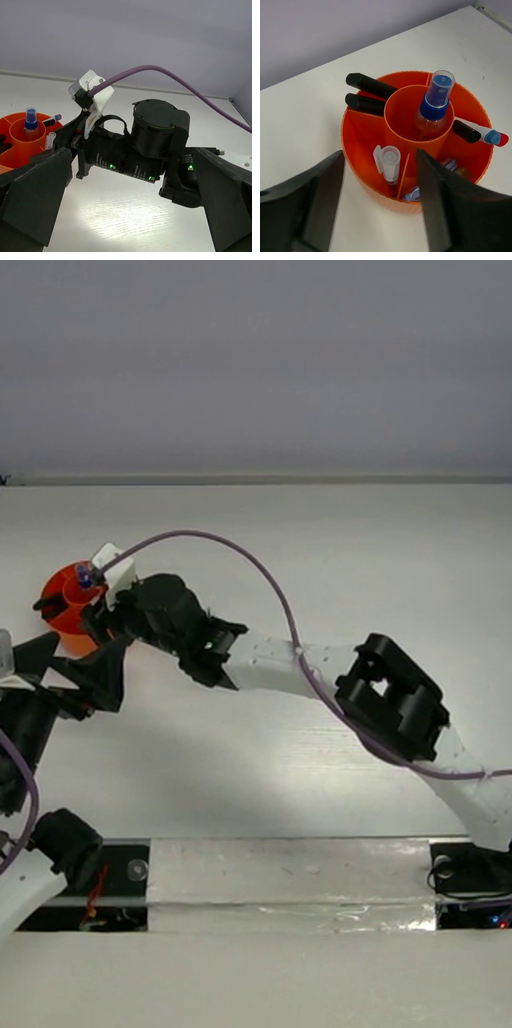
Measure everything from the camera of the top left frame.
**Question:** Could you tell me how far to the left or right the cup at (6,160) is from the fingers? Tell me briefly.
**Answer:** Close to 9.1 inches to the left.

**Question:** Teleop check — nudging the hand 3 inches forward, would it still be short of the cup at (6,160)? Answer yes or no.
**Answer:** Yes.

